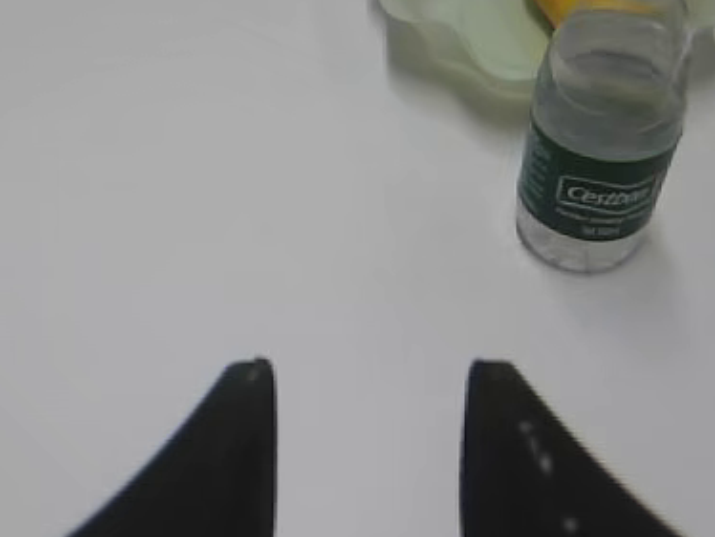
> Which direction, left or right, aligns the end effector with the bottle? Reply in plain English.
Relative to my fingers, the bottle is on my right.
